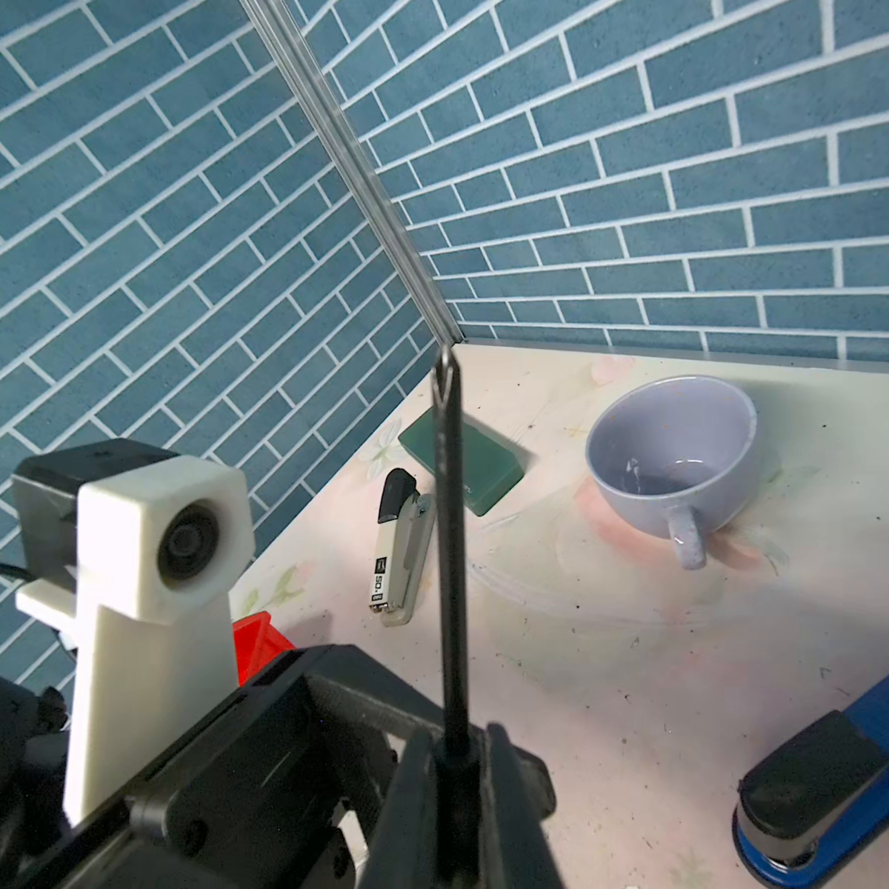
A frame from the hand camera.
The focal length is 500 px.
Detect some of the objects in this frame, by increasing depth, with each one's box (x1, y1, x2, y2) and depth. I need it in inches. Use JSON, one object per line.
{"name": "purple mug", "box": [586, 376, 759, 570], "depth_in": 16.7}
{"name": "white and black stapler", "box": [370, 467, 435, 626], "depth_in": 20.7}
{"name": "green sponge", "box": [399, 410, 523, 516], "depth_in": 21.1}

